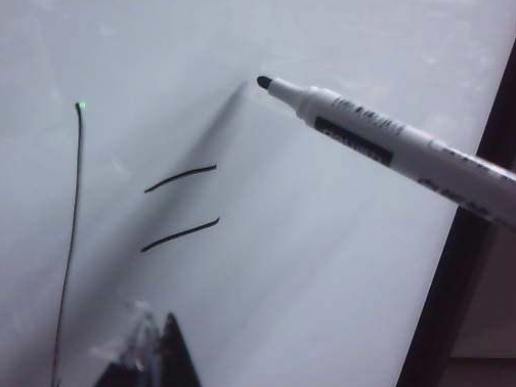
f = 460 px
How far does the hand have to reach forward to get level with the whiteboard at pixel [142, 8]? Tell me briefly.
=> It's 9.2 centimeters.
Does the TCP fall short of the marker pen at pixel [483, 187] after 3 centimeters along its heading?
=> yes
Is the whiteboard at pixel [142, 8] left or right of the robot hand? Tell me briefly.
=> The whiteboard at pixel [142, 8]? left.
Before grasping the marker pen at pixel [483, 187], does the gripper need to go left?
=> no
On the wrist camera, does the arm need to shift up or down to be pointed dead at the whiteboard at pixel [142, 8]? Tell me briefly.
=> Up, as the camera sees it.
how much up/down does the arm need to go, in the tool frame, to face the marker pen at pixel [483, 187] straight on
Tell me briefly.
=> That's 0.5 centimeters up, gripper frame.
